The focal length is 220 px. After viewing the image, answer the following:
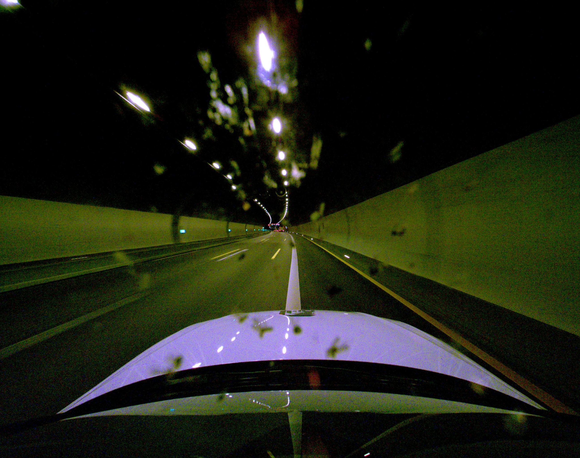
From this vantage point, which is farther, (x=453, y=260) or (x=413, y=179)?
(x=413, y=179)

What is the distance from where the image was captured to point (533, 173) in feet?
11.8

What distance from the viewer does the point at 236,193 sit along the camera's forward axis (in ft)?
109

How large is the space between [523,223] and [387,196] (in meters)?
5.31

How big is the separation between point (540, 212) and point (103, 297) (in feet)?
29.2

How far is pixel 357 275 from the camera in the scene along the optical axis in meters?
6.89

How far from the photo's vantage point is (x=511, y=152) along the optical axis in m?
3.85

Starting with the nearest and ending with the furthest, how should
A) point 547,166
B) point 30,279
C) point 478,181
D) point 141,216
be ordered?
point 547,166 → point 478,181 → point 30,279 → point 141,216

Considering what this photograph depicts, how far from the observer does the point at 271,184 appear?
31586 millimetres

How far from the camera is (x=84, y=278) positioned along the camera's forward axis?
737 centimetres

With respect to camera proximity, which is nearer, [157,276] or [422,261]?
[422,261]

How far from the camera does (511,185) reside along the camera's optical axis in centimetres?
399

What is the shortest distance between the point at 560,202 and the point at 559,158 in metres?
0.66

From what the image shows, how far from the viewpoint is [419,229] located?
717 cm

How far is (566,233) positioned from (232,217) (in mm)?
44980

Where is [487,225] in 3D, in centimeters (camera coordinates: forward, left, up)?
(459, -410, 4)

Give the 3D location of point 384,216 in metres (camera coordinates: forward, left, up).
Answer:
(9.76, -4.09, 0.48)

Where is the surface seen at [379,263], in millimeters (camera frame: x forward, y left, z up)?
(8884, -3514, -1435)

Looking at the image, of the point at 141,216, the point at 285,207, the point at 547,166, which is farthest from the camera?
the point at 285,207

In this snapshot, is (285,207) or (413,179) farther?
(285,207)

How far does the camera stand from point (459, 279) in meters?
5.21

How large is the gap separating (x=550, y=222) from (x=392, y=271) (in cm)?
408

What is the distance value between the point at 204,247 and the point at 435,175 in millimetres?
16477
